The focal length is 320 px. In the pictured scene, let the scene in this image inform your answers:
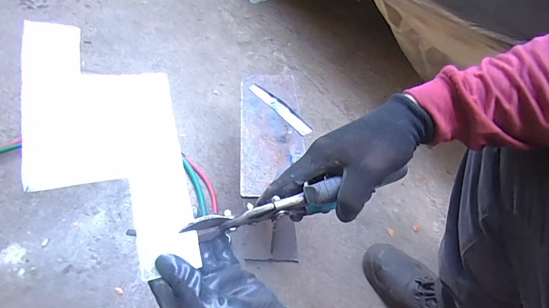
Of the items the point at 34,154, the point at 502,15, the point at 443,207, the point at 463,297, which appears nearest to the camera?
the point at 34,154

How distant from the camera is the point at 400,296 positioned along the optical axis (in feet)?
2.078

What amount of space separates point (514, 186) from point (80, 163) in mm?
469

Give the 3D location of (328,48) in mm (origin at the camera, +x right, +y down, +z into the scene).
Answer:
(211, -409, 1236)

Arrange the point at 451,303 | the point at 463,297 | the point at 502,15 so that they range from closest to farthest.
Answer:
1. the point at 463,297
2. the point at 451,303
3. the point at 502,15

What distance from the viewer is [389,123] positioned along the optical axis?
1.019 feet

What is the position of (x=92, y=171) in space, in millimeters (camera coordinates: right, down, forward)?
(-176, 17, 309)

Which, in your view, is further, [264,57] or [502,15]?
[264,57]

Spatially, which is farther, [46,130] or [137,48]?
[137,48]

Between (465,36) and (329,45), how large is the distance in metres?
0.527

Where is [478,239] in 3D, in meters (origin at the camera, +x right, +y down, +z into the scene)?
(0.275, 0.116, 0.429)

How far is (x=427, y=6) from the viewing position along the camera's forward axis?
2.794 feet

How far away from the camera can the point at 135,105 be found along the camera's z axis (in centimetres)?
34.6

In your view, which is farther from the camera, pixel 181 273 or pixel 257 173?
pixel 257 173

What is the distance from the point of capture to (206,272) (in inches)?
12.46

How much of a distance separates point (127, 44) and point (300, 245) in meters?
0.967

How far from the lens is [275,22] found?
1307 millimetres

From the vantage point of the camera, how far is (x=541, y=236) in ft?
1.152

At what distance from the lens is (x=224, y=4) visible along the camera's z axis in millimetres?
1363

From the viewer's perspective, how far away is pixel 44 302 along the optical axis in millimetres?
648

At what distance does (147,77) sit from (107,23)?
1.108 m

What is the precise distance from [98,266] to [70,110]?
0.502 metres

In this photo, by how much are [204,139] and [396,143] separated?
2.307ft
